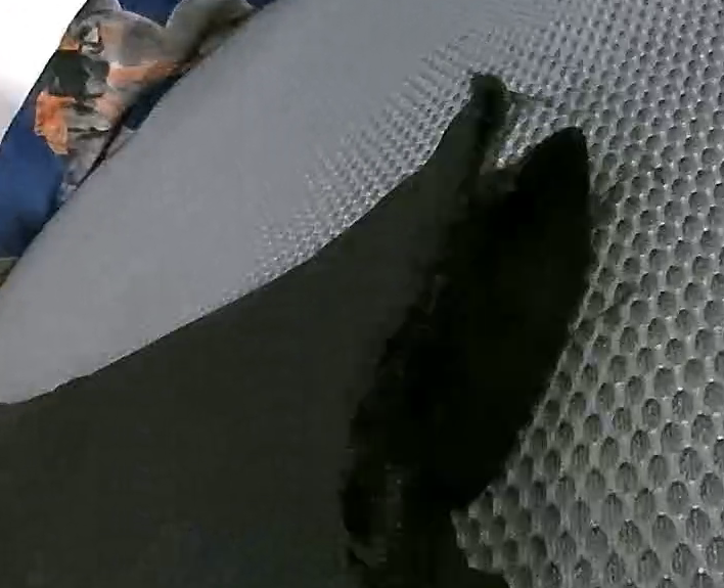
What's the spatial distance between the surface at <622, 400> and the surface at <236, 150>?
~25.8 centimeters
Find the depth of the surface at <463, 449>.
~13.1 centimeters
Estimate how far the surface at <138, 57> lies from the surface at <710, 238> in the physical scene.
~50.9 centimeters
